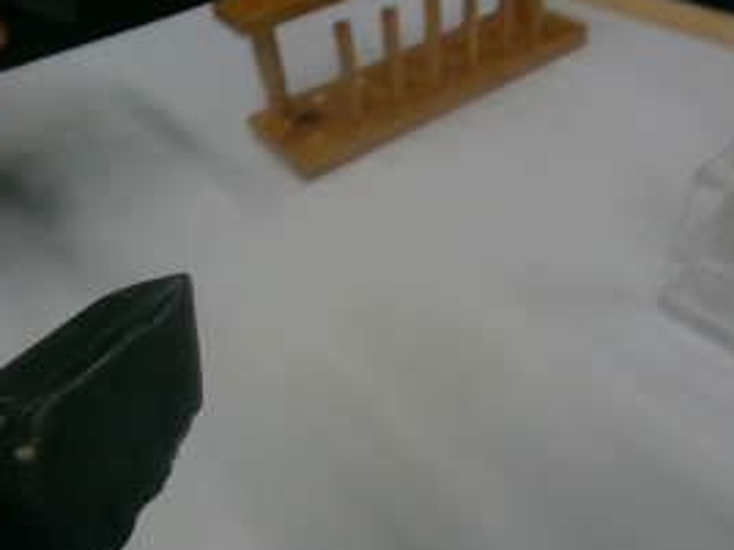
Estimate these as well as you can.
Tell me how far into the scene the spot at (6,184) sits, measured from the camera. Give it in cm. 37.9
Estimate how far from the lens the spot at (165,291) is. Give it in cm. 8.2
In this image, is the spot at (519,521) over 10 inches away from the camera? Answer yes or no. no
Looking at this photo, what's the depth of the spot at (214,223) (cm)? 32.8
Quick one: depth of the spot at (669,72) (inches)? 14.9
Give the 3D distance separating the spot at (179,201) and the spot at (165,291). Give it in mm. 279
